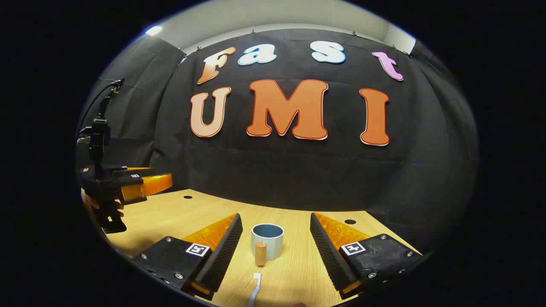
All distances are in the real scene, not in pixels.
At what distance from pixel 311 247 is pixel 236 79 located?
0.913 meters

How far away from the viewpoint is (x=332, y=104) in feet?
1.754

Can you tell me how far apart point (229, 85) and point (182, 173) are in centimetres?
73.5

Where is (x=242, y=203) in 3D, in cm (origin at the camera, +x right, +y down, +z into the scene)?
(-17.2, 29.0, 70.7)

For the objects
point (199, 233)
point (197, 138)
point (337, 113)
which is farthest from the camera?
point (197, 138)

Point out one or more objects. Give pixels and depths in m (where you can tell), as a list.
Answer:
- white toothbrush [255,291]
- pale blue-grey cup [267,241]: 0.259 m
- light wooden desktop [294,273]

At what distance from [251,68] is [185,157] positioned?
0.770 meters

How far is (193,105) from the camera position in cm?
72.6

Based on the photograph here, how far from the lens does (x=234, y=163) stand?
0.717 meters

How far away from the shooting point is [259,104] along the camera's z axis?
0.613 m

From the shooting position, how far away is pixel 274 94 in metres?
0.585

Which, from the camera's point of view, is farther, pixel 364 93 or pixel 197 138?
pixel 197 138

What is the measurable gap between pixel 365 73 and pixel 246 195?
3.293 ft

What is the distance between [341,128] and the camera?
0.549 m

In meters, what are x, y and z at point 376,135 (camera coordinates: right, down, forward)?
(0.478, -0.114, 0.501)

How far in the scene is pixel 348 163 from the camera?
57.1 cm

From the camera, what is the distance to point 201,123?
72.6cm

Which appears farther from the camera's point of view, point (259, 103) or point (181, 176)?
point (181, 176)
